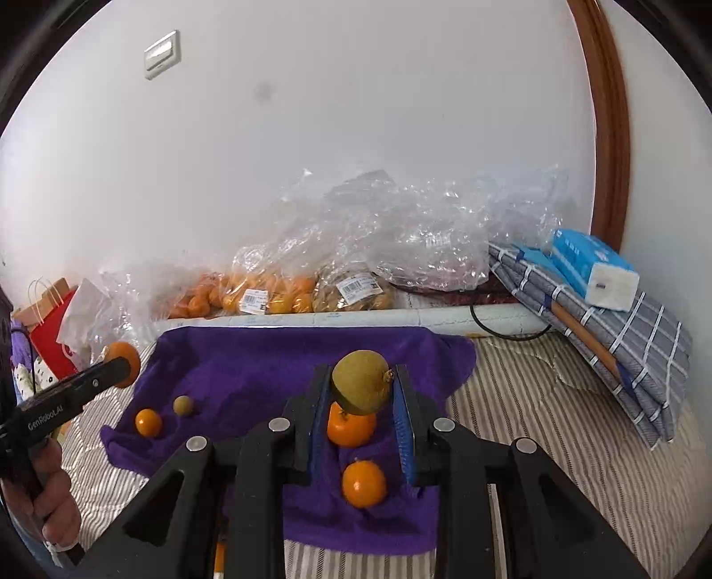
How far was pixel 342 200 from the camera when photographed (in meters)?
0.399

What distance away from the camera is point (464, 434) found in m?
0.070

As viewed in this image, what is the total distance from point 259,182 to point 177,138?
20.1 cm

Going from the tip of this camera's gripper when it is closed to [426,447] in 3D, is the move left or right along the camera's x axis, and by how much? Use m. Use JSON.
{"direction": "right", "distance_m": 0.018}

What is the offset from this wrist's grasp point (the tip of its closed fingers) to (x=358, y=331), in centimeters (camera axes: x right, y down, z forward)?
(-0.5, -0.6, 16.3)

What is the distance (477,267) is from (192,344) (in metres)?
0.382

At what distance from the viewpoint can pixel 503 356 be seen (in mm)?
275

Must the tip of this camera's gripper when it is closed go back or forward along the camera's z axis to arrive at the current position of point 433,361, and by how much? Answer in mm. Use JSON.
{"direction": "forward", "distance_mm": 112}

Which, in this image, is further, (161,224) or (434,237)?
(161,224)

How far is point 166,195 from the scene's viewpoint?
40.1 cm

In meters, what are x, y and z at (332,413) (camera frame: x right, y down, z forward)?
(-0.023, 0.089, 0.206)

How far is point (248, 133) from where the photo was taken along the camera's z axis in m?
0.353

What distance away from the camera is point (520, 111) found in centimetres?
30.9

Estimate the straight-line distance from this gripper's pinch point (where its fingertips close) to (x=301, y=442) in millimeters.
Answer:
62

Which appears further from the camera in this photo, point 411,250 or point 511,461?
point 411,250

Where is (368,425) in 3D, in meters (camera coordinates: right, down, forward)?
(0.005, 0.096, 0.200)

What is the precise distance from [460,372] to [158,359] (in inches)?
14.35

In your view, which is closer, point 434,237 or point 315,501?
point 315,501

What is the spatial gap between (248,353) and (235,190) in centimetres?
27.9

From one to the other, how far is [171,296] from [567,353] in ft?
1.873

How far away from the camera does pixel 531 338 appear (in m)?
0.274

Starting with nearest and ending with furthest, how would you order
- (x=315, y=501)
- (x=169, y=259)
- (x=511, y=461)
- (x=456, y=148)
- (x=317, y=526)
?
(x=511, y=461), (x=317, y=526), (x=315, y=501), (x=456, y=148), (x=169, y=259)

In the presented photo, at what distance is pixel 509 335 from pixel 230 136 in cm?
50.2

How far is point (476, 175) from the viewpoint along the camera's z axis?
37.8 cm

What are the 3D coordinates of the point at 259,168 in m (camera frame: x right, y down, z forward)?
(-0.167, -0.219, 0.385)

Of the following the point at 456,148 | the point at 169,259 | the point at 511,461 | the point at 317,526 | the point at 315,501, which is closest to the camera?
the point at 511,461

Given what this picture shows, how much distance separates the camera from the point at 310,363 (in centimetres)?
29.8
